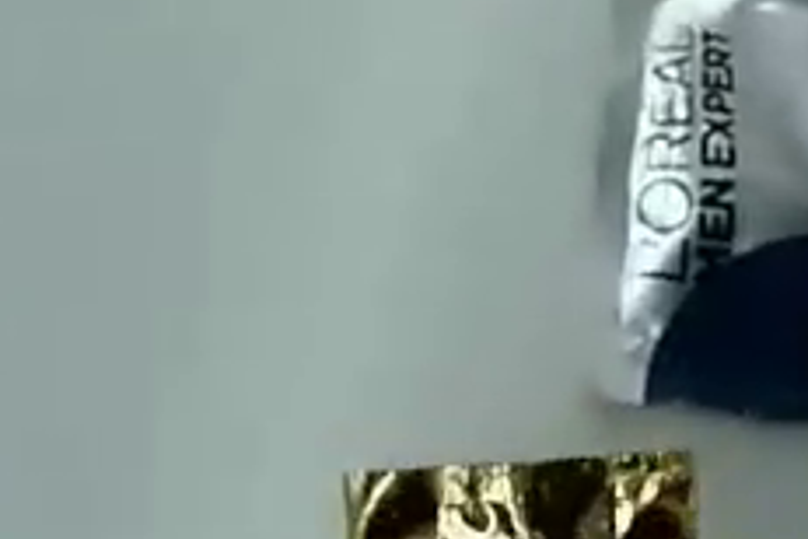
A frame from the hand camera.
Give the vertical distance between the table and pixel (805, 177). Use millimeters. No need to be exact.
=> Around 0 millimetres
